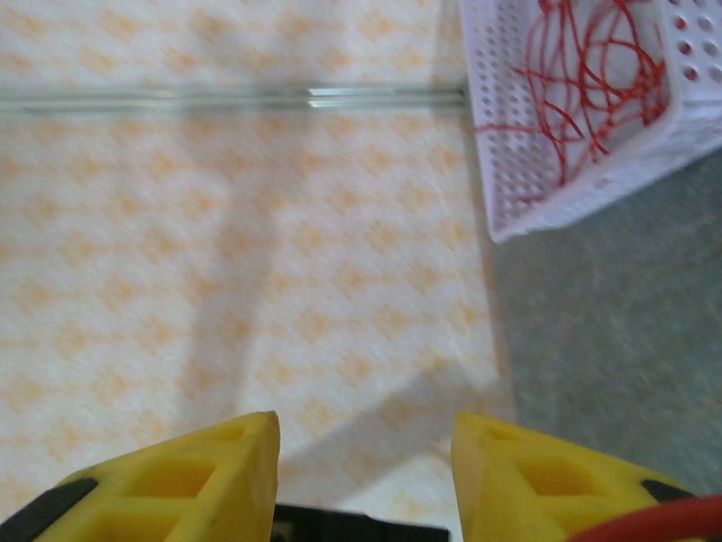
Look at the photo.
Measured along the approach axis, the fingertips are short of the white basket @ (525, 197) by 37.8 cm.
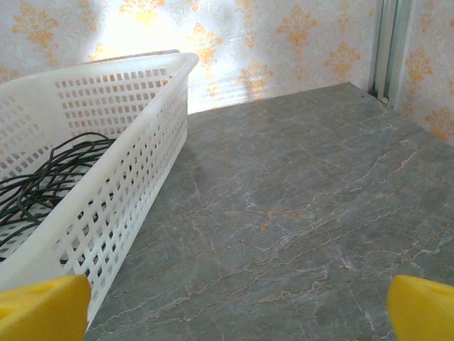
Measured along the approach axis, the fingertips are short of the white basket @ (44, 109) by 33.6 cm.
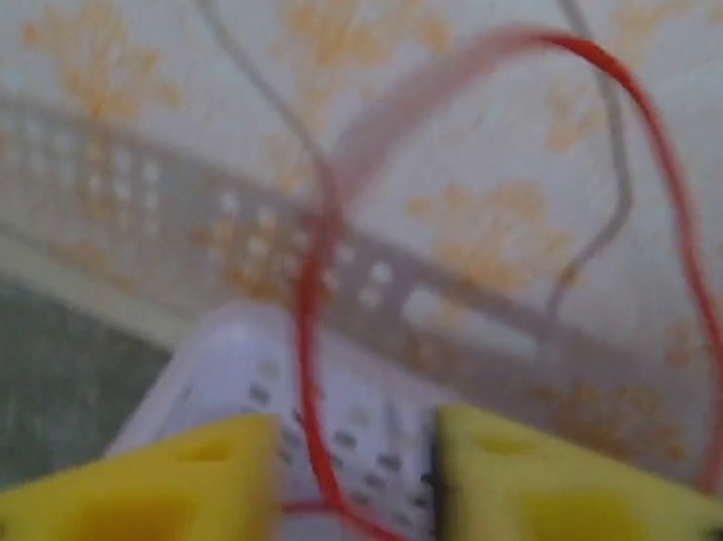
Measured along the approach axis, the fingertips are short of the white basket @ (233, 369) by 10.8 cm.
